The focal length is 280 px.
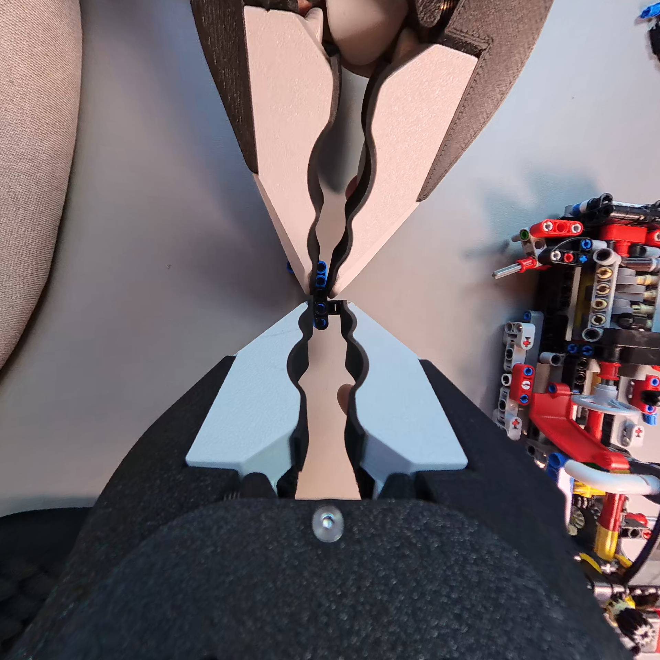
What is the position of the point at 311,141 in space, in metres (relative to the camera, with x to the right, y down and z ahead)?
(-0.006, -0.063, 0.092)

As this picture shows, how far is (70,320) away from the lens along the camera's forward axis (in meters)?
0.159

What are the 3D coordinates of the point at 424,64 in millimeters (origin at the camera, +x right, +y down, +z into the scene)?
(27, -75, 78)

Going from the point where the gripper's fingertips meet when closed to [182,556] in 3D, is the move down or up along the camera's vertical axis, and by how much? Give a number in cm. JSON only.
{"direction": "down", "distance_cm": 5.2}

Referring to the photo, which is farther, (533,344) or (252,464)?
(533,344)

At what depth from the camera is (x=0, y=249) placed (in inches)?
5.12

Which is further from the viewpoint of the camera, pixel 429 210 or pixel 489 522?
pixel 429 210

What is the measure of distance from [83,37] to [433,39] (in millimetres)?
192

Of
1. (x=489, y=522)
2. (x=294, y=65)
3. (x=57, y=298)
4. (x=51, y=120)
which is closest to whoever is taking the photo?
(x=489, y=522)

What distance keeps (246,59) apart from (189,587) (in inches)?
4.79

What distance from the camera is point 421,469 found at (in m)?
0.063

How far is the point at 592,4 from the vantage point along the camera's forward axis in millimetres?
166

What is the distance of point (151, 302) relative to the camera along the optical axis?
16.2 centimetres

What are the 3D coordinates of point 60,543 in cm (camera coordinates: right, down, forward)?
(-14.6, 11.6, 15.0)

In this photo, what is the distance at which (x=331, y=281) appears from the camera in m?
0.134

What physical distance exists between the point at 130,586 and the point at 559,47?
11.64 inches

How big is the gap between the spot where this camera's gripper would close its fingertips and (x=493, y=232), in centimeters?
11.3

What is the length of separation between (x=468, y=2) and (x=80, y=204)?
195 mm

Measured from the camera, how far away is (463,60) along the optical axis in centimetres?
7.7

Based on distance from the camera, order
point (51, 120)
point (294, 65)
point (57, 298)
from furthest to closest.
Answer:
point (57, 298)
point (51, 120)
point (294, 65)

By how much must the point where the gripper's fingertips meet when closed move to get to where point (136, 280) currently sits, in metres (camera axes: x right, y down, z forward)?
(-0.112, -0.014, 0.007)

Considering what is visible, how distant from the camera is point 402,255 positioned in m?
0.170

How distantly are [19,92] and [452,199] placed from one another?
219mm

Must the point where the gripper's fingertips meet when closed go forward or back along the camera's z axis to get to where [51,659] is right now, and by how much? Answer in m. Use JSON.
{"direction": "back", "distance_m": 0.115}

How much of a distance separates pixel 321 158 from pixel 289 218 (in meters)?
0.077

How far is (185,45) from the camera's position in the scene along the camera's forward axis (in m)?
0.153

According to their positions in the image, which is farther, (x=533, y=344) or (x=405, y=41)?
(x=533, y=344)
